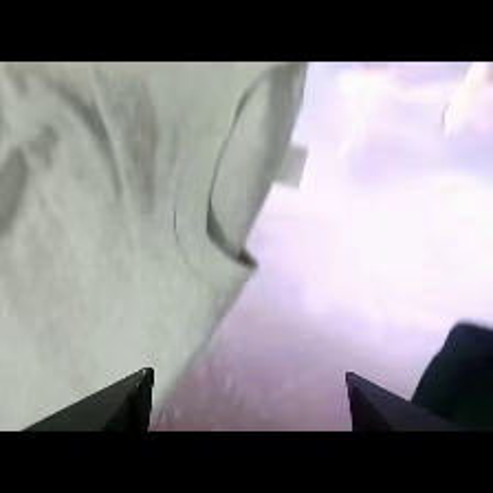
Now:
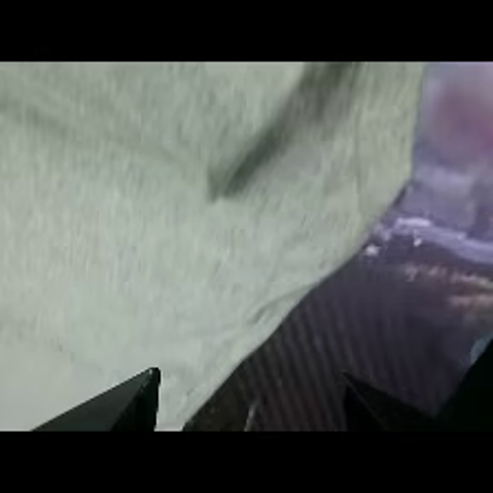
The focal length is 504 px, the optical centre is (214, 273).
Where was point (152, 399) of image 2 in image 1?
on the gripper
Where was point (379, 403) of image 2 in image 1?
on the gripper
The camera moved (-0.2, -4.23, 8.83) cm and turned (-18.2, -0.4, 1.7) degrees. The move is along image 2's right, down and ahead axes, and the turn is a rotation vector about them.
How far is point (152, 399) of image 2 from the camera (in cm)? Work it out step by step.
Match in image 1: it moves with the camera, so can't triangulate
Depth by eye ~ 18.7 cm
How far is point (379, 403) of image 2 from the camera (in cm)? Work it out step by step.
Match in image 1: it moves with the camera, so can't triangulate
Depth by eye ~ 15.7 cm
